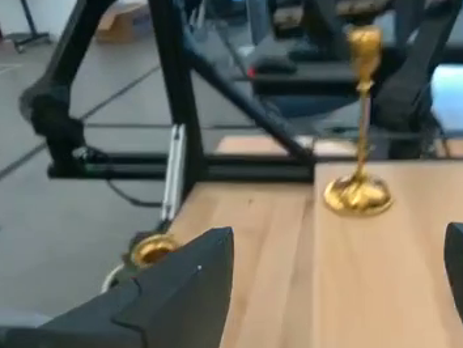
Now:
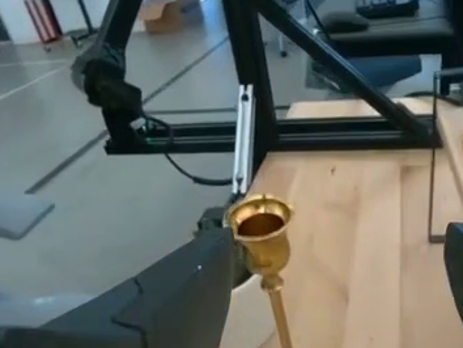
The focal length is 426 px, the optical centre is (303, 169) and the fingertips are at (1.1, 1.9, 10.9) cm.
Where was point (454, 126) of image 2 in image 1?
[324, 179]
